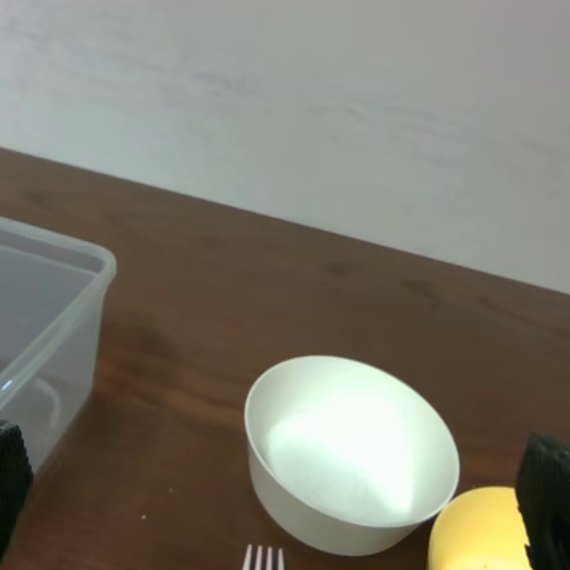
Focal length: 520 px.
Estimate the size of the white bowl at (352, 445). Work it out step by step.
Real size ~ 11.8 cm
Edge pixels: (281, 363), (404, 536)
Size in the image = sqrt((404 - 281)**2 + (536 - 363)**2) = 212 px
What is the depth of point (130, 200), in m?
0.583
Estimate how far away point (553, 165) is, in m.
0.527
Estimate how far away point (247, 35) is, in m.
0.514
